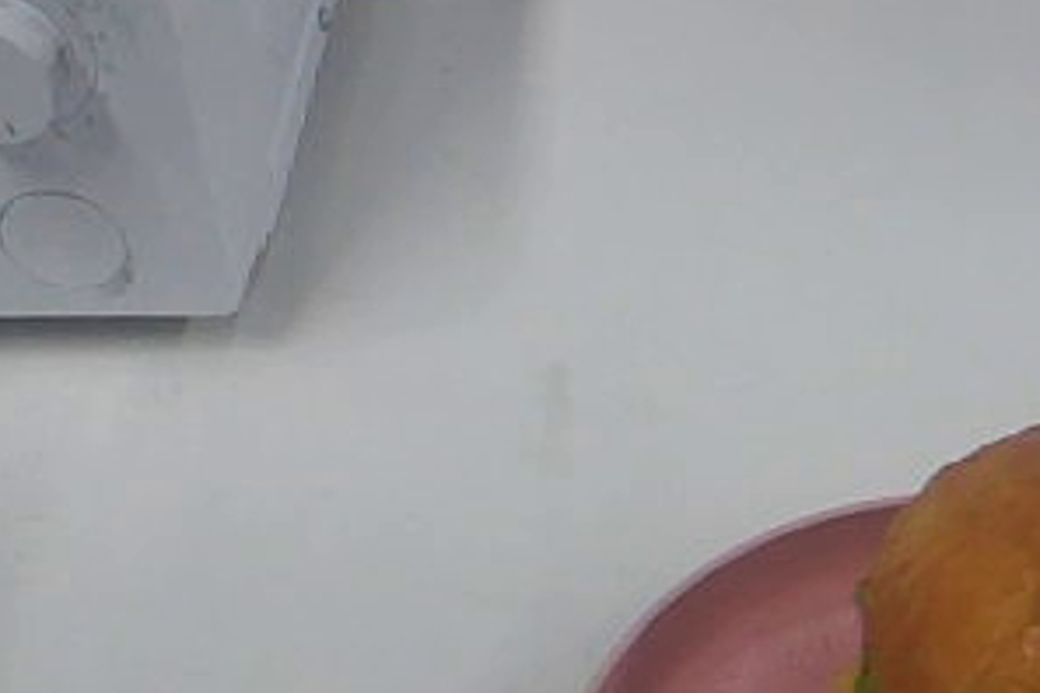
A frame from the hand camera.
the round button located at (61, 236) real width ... 34 millimeters
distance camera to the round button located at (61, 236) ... 499 millimeters
